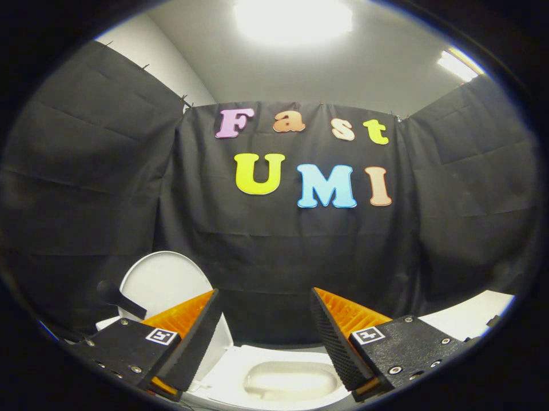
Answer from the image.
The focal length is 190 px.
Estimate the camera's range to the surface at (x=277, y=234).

1049 millimeters

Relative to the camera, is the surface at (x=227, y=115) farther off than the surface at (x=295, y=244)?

yes

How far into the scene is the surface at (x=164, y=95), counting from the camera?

1020 millimeters

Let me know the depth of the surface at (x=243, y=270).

995 millimeters

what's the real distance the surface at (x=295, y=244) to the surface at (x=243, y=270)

346 millimeters

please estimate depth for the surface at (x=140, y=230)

923 millimeters

